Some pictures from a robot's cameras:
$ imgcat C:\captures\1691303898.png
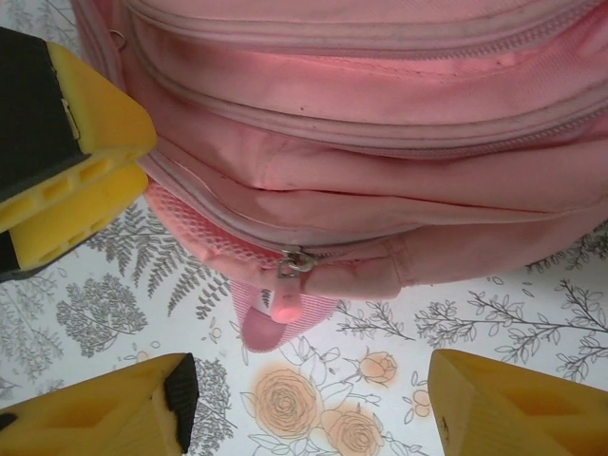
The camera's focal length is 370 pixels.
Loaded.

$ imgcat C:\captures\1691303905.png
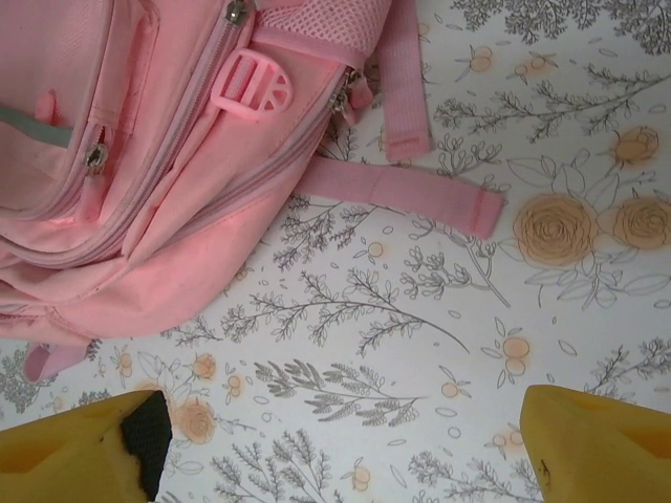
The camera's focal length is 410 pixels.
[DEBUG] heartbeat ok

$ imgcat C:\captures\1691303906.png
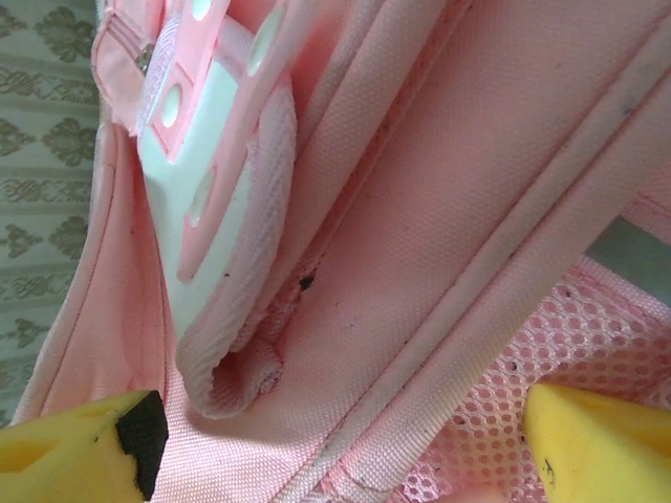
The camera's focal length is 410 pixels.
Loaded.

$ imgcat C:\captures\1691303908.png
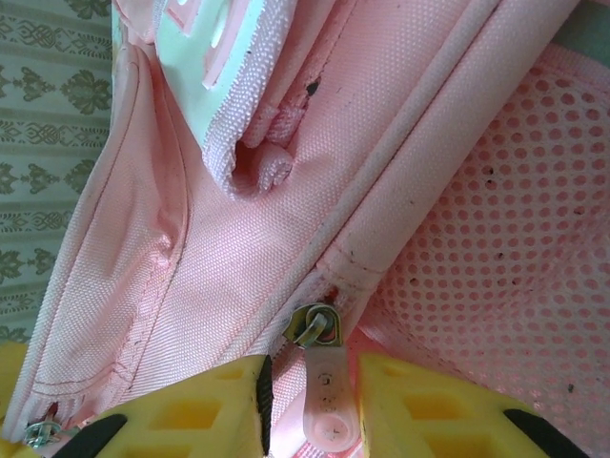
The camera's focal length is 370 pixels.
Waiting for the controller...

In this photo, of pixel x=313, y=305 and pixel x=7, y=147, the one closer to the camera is pixel x=313, y=305.
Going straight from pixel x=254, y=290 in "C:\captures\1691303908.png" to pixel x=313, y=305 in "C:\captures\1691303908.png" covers 1.7 centimetres.
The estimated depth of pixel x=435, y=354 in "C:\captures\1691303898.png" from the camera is 9.1 centimetres.
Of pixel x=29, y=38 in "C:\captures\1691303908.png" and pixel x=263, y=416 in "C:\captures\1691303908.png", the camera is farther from pixel x=29, y=38 in "C:\captures\1691303908.png".
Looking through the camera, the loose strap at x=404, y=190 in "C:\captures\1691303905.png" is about 24.2 centimetres away.
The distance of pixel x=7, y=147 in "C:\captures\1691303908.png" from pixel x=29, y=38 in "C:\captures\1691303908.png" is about 16.1 centimetres.
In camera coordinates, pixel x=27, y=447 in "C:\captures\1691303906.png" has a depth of 7.0 centimetres.
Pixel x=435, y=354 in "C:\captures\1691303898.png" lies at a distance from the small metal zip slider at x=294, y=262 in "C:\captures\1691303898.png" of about 7.3 centimetres.
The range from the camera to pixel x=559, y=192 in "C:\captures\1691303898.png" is 13.7 centimetres.
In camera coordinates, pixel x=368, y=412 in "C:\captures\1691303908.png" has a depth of 7.5 centimetres.
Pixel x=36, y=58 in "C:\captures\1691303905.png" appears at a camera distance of 22.8 centimetres.
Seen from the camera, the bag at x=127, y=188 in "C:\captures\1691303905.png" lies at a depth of 21.5 centimetres.
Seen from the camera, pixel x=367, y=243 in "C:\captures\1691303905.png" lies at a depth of 25.0 centimetres.
